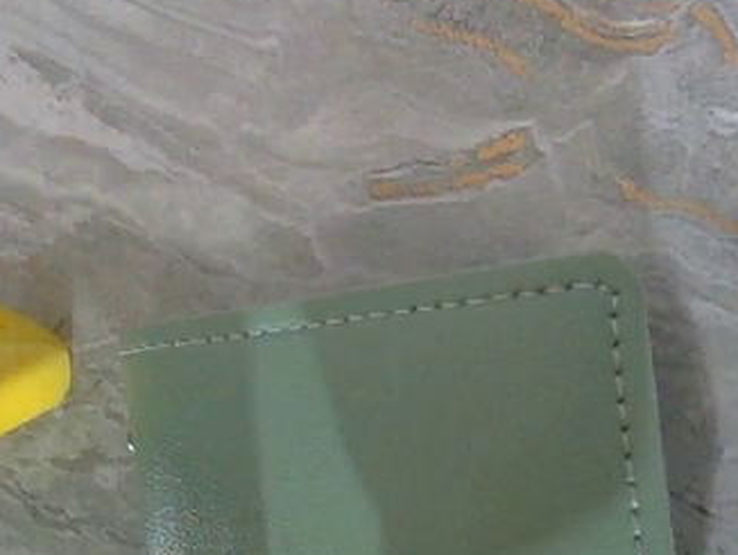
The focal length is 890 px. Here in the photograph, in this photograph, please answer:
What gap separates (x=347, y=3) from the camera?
127mm

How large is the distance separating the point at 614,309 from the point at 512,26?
42mm

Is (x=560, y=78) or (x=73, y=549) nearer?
(x=560, y=78)

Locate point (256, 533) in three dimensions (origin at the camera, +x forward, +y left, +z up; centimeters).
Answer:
(11.4, 1.5, -3.4)

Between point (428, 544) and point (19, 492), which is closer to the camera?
point (428, 544)

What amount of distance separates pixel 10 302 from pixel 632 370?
0.11 metres

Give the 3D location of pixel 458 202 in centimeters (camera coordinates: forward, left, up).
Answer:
(12.0, -1.2, 1.0)

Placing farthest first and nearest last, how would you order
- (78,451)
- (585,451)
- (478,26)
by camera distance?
(78,451)
(478,26)
(585,451)

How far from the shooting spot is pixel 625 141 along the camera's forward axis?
0.361 ft

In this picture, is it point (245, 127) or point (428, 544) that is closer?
point (428, 544)

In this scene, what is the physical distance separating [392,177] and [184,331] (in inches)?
1.39

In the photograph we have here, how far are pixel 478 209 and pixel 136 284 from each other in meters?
0.06

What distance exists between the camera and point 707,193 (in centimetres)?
10.6

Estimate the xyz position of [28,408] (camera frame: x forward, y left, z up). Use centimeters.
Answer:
(14.9, 5.8, -2.2)

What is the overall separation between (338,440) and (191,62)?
65 millimetres

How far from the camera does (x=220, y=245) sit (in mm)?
137

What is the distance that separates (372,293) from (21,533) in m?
0.09

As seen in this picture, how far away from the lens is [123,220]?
0.15m

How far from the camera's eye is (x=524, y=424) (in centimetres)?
9.9

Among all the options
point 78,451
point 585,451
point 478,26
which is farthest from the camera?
point 78,451

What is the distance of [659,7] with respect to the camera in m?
0.11

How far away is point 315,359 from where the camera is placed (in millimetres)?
111

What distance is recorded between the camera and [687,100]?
0.11 metres
